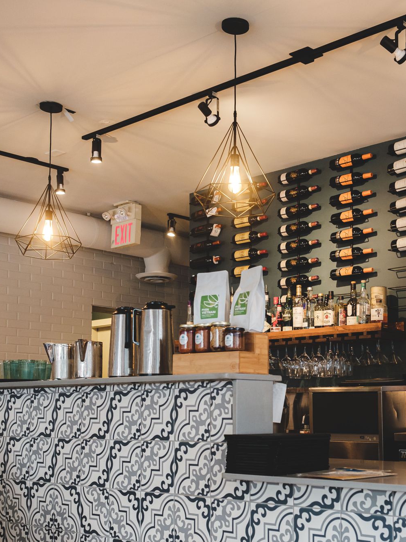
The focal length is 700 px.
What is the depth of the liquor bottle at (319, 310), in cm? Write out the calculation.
Edges: (318, 293), (318, 327)
Physical span: about 25.8 cm
Apparent span = 327 - 293 = 34 px
Depth = focal length * physical span / apparent span = 700 * 25.8 / 34 = 531.2 cm
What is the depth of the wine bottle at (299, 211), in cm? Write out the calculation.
Edges: (278, 214), (320, 206)
Physical span: about 35.9 cm
Apparent span = sqrt((320 - 278)^2 + (214 - 206)^2) = 43 px
Depth = focal length * physical span / apparent span = 700 * 35.9 / 43 = 584.4 cm
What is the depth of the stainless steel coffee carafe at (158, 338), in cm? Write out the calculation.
Edges: (156, 301), (154, 374)
Physical span: about 30.0 cm
Apparent span = sqrt((156 - 154)^2 + (374 - 301)^2) = 73 px
Depth = focal length * physical span / apparent span = 700 * 30.0 / 73 = 287.7 cm
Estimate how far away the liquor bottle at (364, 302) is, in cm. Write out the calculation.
Edges: (363, 280), (363, 323)
Physical span: about 32.1 cm
Apparent span = 323 - 280 = 43 px
Depth = focal length * physical span / apparent span = 700 * 32.1 / 43 = 522.6 cm
